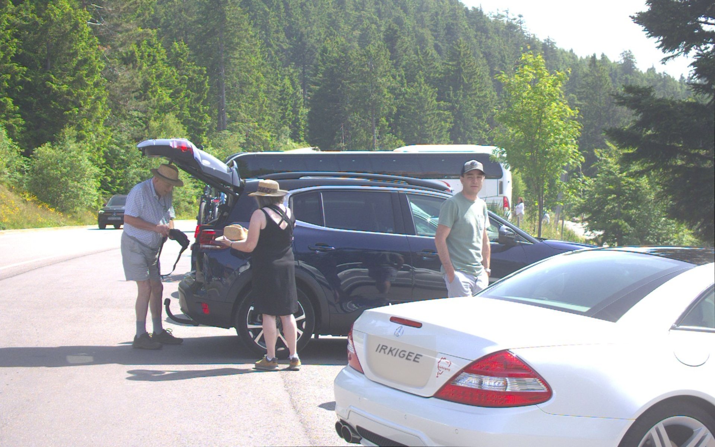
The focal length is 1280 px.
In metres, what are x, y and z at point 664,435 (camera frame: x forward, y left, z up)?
(5.56, -1.35, -0.94)

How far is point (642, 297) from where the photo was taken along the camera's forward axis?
6.06 meters

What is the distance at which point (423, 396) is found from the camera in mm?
5768

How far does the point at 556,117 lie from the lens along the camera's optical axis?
2668 centimetres

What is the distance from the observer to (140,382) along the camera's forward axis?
33.1 ft

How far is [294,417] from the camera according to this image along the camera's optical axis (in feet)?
28.5

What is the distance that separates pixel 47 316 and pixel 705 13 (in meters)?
11.6

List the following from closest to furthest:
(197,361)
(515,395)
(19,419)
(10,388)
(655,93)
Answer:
(515,395) → (19,419) → (10,388) → (197,361) → (655,93)

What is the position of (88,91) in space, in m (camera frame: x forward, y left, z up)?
(78.88, 16.50, 7.82)

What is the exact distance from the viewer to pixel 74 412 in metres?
8.68

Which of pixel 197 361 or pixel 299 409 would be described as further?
pixel 197 361

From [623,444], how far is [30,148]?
71771 mm

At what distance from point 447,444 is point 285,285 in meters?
5.21

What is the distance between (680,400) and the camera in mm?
5516

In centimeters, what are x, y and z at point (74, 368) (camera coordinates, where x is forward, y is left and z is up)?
(1072, 235, -125)

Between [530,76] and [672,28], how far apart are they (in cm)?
678

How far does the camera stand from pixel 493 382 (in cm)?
540

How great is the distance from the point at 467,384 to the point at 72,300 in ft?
39.2

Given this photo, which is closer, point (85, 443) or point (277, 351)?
point (85, 443)

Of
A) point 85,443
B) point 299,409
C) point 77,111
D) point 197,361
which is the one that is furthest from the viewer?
point 77,111

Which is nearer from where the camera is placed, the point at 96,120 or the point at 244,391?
the point at 244,391

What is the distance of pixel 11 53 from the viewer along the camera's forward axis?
248ft

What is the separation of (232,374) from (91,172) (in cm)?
6395
